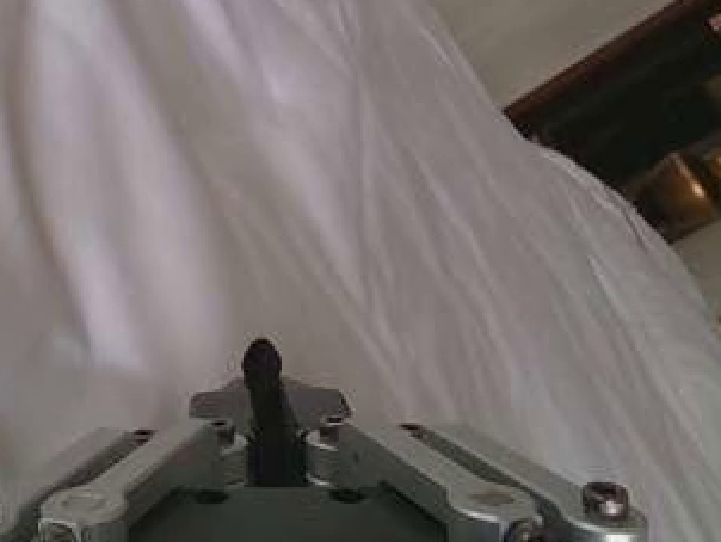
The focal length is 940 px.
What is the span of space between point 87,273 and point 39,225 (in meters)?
0.017

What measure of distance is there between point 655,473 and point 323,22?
1.515ft

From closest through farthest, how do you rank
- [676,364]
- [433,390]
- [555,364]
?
1. [433,390]
2. [555,364]
3. [676,364]

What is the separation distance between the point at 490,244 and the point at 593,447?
0.148m

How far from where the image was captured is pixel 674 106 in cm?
382.9

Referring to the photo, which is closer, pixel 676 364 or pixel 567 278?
pixel 567 278

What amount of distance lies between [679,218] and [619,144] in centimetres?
125.5

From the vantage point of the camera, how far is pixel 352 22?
0.667m

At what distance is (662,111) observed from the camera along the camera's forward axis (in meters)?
3.836

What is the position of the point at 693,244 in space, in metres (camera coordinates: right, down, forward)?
(0.943, -0.082, 2.889)

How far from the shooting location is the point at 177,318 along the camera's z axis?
0.244 m

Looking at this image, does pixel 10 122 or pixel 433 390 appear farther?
pixel 433 390

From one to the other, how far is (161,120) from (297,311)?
0.075 metres

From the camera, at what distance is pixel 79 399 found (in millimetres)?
198

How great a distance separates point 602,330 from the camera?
0.921 m

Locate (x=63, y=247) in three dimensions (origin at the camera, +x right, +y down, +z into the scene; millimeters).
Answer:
(-71, -5, 218)

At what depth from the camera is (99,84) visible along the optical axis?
0.889 ft

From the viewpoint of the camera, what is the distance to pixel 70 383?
19.6 centimetres

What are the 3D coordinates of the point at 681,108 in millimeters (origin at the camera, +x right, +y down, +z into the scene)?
(1223, -634, 3823)

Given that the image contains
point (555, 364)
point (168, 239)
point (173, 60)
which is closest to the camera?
point (168, 239)

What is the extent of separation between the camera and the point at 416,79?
33.40 inches

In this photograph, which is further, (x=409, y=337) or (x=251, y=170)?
(x=409, y=337)

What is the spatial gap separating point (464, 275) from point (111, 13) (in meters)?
0.321
